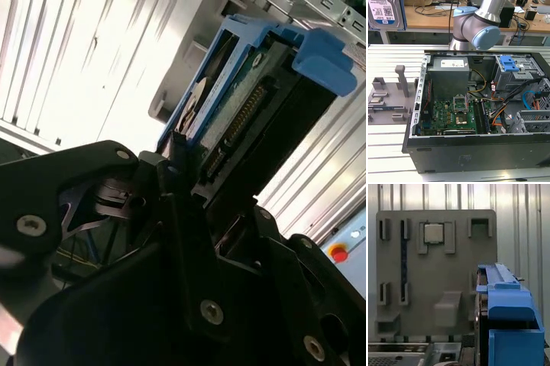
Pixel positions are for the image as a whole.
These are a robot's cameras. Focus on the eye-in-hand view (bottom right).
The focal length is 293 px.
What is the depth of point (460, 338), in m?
0.51
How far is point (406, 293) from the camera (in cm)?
49.3
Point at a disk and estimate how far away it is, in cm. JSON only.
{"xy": [506, 351], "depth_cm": 10.7}
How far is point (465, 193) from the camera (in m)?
0.52
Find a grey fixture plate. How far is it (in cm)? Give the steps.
Location: (436, 271)
Edges: (436, 209), (438, 341)
Span in the image = √((438 − 436)² + (341 − 209)²) = 132 px
True span ≈ 22.9 cm
Depth = focal length × true span / span in the image = 293 × 22.9 / 132 = 50.8 cm
